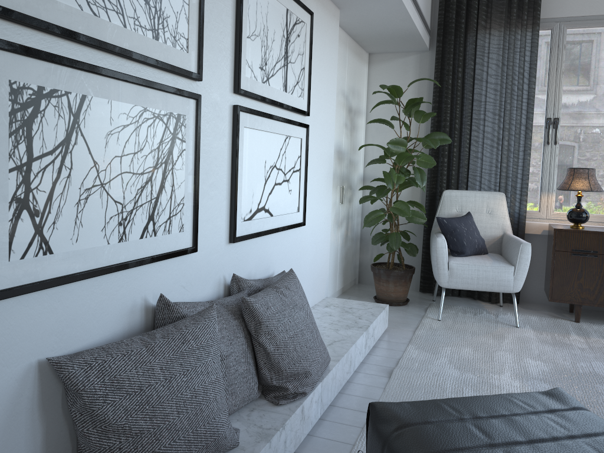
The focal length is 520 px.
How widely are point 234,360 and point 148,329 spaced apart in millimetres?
284

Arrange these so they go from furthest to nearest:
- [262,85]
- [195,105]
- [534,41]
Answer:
[534,41]
[262,85]
[195,105]

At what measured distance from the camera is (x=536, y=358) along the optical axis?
106 inches

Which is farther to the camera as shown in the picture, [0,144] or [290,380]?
[290,380]

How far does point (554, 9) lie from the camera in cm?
376

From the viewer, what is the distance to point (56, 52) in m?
1.18

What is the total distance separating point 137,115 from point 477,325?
257 cm

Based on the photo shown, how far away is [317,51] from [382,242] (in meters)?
1.54

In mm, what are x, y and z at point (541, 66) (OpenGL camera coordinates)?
(1752, 1020, -3828)

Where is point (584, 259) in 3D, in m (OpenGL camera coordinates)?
(1.80, -0.34, -3.33)

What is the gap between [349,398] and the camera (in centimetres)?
214

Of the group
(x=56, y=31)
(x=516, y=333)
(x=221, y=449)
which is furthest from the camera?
(x=516, y=333)

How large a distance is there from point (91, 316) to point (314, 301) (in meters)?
1.79

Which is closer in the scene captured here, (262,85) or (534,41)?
(262,85)

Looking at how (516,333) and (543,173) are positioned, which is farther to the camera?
(543,173)

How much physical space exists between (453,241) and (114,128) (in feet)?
8.61

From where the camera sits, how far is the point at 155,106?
1499 mm

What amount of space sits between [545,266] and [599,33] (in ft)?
5.58

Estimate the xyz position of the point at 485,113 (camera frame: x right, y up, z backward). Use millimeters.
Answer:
(1346, 674, -3828)

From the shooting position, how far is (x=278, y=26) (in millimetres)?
2264

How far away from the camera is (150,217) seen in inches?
59.4

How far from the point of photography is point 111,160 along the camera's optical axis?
134 cm

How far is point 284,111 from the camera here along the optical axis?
2421 mm
